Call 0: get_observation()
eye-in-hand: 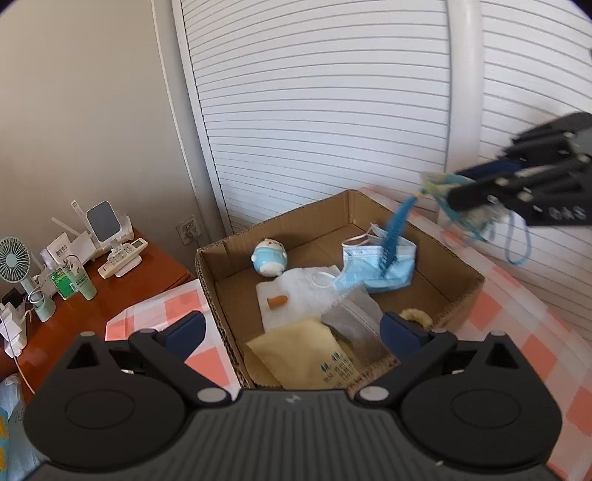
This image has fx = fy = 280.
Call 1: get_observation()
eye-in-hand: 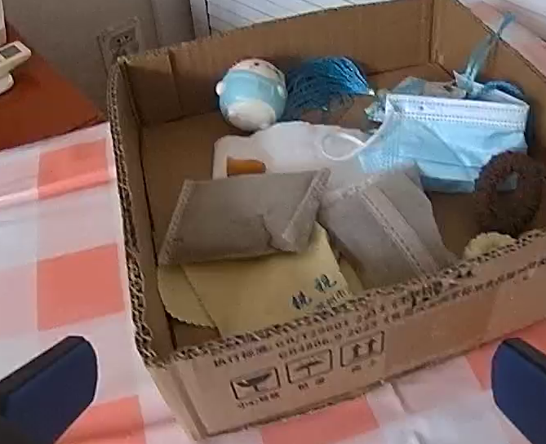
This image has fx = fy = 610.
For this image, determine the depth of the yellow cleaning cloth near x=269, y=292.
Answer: I'd say 30.6 cm.
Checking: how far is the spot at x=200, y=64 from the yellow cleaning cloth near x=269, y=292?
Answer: 19.0 cm or so.
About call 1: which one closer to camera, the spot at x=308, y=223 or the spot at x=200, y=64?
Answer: the spot at x=308, y=223
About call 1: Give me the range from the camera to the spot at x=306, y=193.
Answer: Roughly 32.9 cm from the viewpoint.
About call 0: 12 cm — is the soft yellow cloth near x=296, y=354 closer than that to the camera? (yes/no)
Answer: no
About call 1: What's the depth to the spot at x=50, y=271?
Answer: I'd estimate 36.7 cm.
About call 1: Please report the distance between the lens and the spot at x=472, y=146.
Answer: 34.2 cm or so.
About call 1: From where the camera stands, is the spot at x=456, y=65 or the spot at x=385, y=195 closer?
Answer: Pretty sure it's the spot at x=385, y=195.
